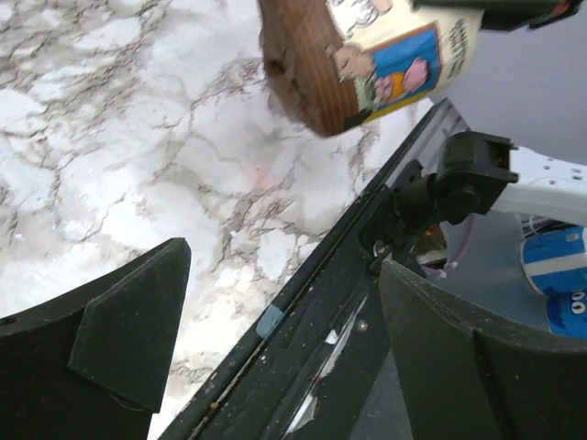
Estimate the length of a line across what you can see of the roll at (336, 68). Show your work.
Actual size ≈ 13.9 cm
Edges: (265, 68), (465, 68)
Size in the image = 465 - 265 = 200 px
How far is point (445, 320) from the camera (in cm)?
9.3
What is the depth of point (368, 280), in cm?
42.3
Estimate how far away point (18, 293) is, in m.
0.24
